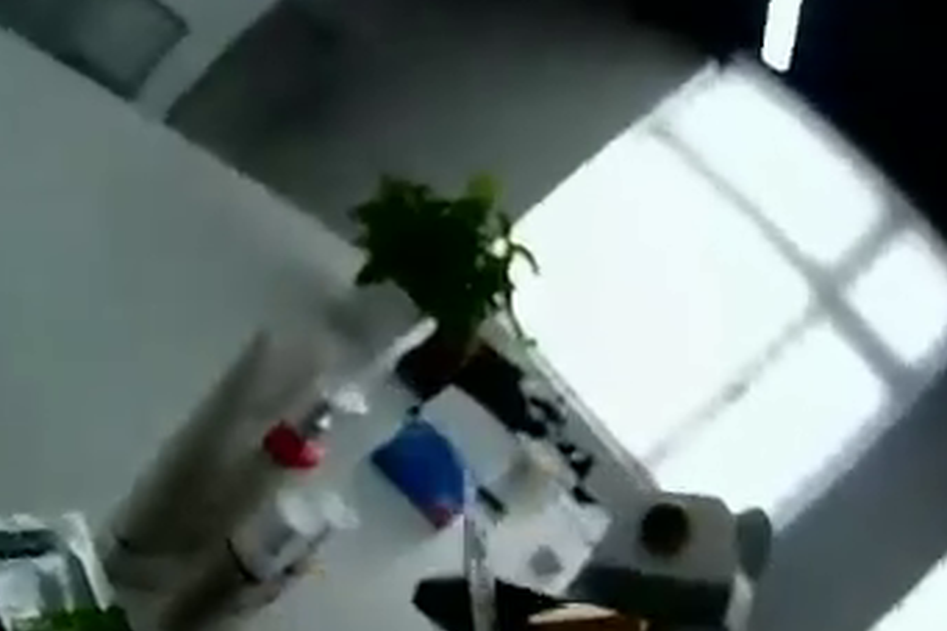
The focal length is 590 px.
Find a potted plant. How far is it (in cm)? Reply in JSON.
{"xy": [448, 248], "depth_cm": 99.9}
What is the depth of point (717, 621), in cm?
23.3
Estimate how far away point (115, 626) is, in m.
0.255
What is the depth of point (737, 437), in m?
2.116
